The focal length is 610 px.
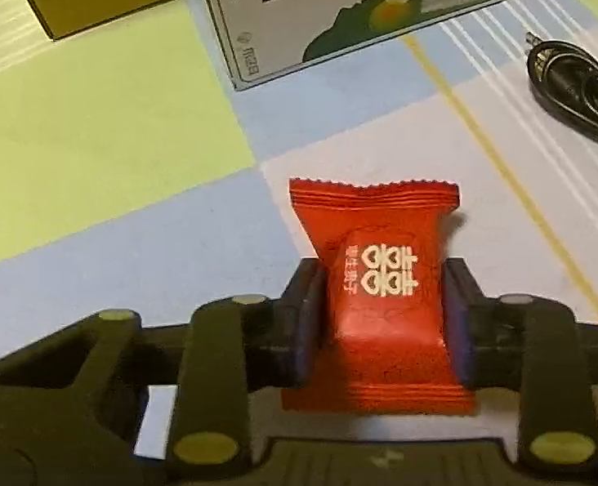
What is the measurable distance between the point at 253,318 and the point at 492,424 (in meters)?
0.076

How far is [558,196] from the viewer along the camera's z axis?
0.588ft

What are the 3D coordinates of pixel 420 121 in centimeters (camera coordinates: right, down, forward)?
(4.1, -4.1, 19.9)

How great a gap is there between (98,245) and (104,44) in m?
0.093

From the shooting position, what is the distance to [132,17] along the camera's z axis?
241 millimetres

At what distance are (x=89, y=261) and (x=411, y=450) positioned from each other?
15.2 centimetres

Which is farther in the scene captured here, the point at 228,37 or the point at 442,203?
the point at 228,37

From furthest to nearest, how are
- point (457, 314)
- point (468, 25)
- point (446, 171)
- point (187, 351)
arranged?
point (468, 25) → point (446, 171) → point (457, 314) → point (187, 351)

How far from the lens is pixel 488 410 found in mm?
151

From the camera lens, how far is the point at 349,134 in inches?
7.90

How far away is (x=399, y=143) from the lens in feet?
0.645

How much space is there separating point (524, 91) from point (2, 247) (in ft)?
0.634

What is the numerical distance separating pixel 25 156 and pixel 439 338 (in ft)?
0.546

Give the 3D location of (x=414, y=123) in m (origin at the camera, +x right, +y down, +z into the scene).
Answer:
(0.039, -0.040, 0.199)

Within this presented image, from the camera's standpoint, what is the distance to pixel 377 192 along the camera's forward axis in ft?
0.516

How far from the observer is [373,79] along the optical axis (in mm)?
209

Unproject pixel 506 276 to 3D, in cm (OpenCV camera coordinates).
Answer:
(6.0, 1.1, 17.1)

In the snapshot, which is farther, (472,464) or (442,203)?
(442,203)

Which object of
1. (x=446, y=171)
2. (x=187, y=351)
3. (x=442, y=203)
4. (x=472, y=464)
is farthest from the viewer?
(x=446, y=171)

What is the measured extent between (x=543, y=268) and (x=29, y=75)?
0.213m

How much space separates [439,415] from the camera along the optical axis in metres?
0.151

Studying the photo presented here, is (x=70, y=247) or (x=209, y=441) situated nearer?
(x=209, y=441)

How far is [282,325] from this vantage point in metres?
0.113
